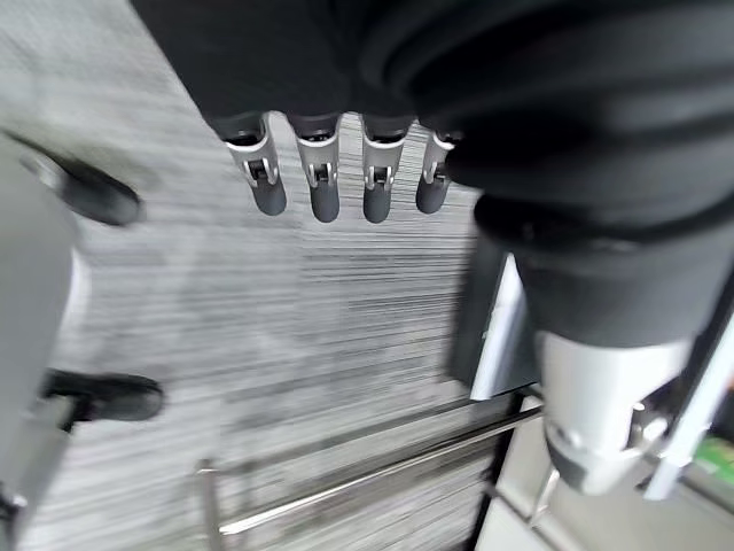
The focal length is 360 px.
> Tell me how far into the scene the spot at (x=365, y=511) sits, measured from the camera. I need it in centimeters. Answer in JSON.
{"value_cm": 105.1}
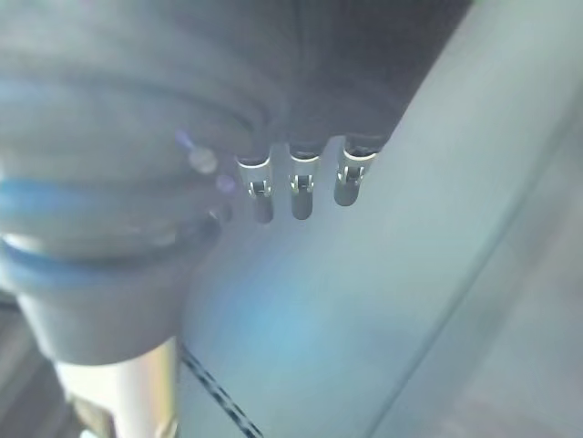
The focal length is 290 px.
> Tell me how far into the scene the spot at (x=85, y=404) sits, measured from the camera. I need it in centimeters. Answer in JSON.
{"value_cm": 13.5}
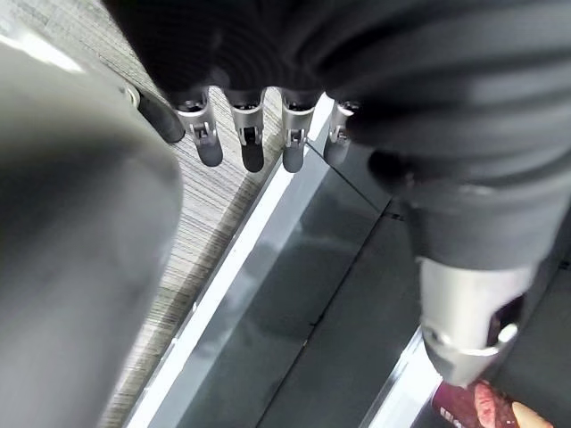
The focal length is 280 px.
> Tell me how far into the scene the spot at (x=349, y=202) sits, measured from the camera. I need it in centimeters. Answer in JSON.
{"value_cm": 67.2}
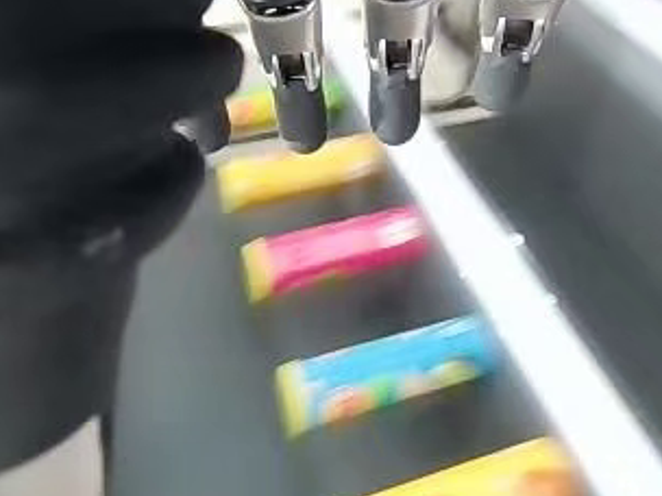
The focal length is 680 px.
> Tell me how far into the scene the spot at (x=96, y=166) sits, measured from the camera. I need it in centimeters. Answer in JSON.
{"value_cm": 6.1}
